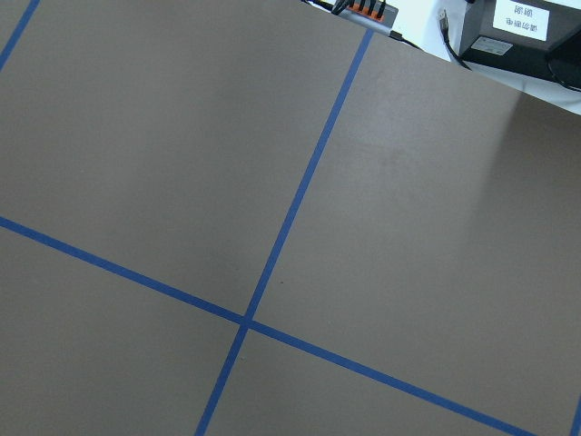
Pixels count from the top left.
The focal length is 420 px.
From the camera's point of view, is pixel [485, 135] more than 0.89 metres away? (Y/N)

N

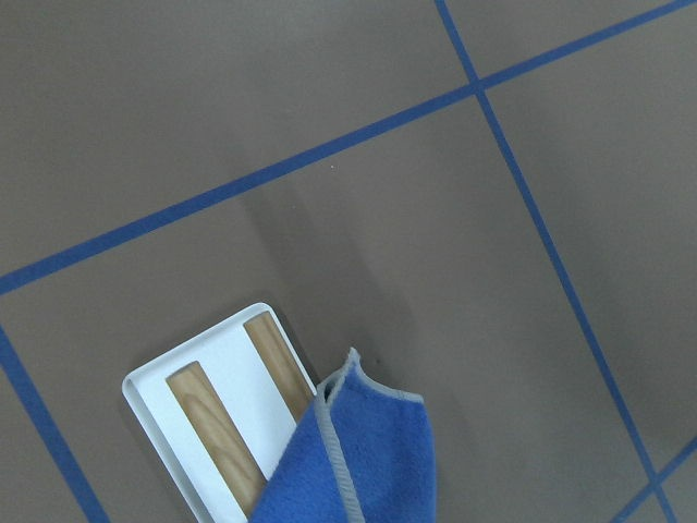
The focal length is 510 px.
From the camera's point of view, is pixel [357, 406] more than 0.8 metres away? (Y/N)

N

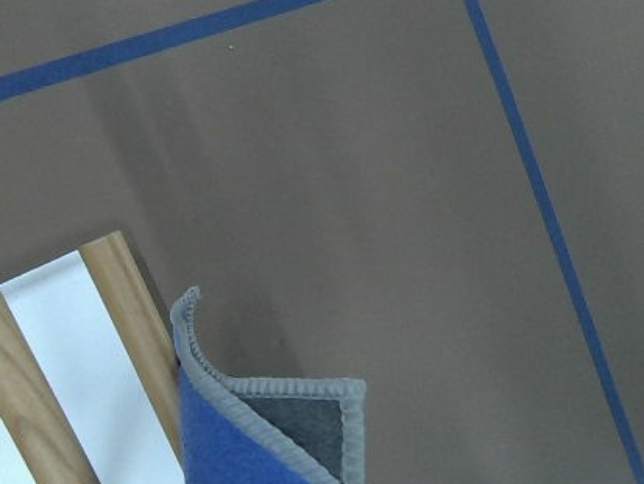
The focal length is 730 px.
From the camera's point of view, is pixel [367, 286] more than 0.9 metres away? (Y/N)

N

